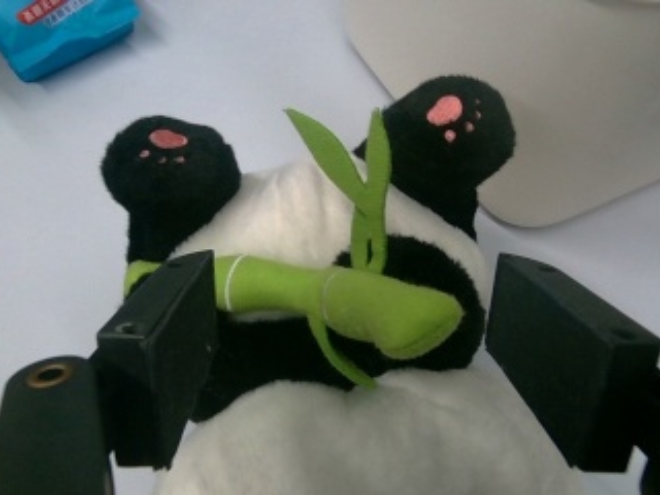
The distance between the lens and the white bin @ (572,93) is 0.187 meters.
From the viewpoint of this photo, pixel (384,77) is 0.333 meters away.
Going straight from pixel (384,77) to the white bin @ (572,93) covers 0.169 meters.
The estimated depth of pixel (54,87) from the camera is 0.370 meters.
